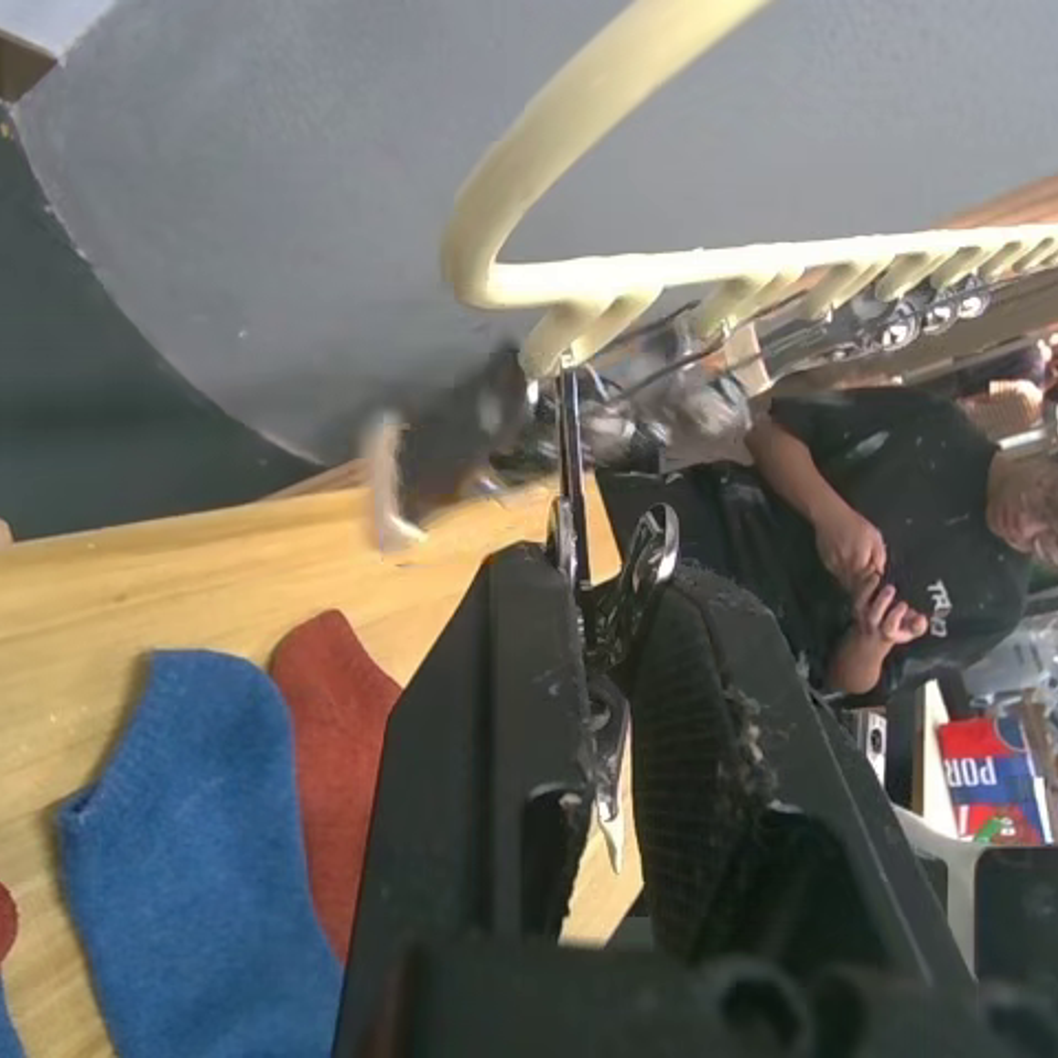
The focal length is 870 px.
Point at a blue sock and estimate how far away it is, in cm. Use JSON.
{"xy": [212, 964], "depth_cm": 27.1}
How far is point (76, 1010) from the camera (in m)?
0.24
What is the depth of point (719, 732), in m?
0.07
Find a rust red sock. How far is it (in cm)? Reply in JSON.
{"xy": [336, 688], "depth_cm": 34.8}
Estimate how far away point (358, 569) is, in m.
0.38
